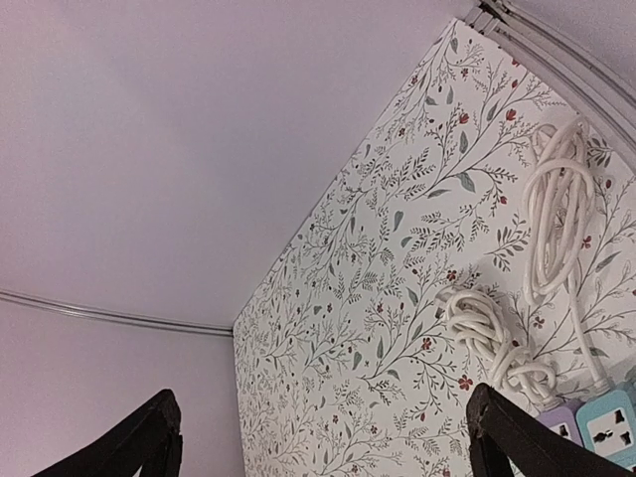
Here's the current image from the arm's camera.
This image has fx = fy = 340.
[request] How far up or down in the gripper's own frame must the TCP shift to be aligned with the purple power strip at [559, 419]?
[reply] down: 5.2 in
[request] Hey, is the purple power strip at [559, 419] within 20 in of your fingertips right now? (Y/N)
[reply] Y
